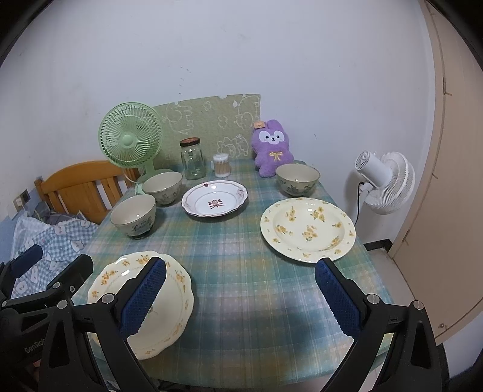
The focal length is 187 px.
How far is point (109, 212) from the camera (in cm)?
51.0
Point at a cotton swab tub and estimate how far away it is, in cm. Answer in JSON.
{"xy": [221, 166], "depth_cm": 62.7}
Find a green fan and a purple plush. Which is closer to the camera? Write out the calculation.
Green fan: at (130, 137), depth ≈ 44.2 cm
Purple plush: at (273, 148), depth ≈ 60.3 cm
Compare the depths: 44.2 < 60.3
Answer: green fan
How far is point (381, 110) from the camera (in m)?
0.596
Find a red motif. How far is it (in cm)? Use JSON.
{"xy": [216, 204], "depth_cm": 50.5}
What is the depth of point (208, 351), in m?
0.203
